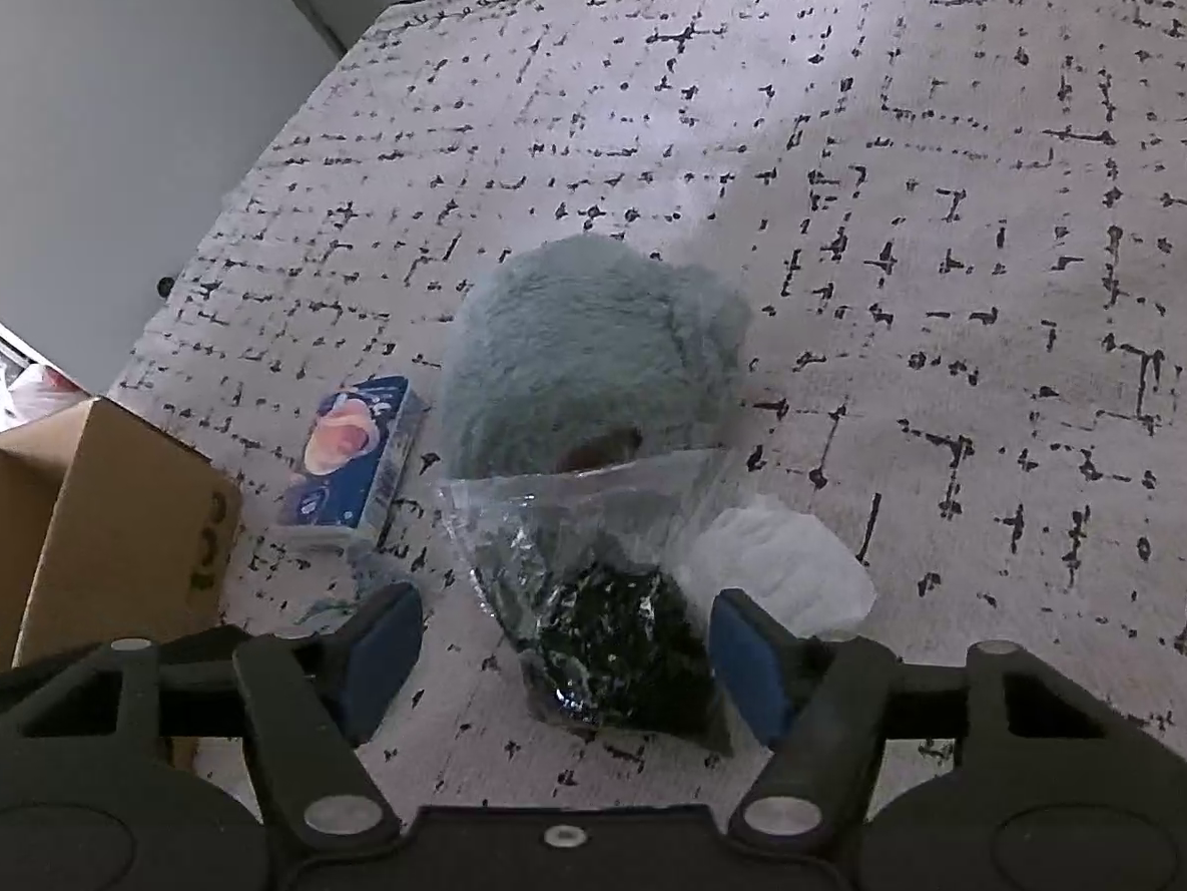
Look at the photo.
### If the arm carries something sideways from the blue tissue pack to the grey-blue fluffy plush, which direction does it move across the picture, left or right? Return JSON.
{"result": "right"}

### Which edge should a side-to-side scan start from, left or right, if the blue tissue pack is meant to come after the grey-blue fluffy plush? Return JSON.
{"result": "right"}

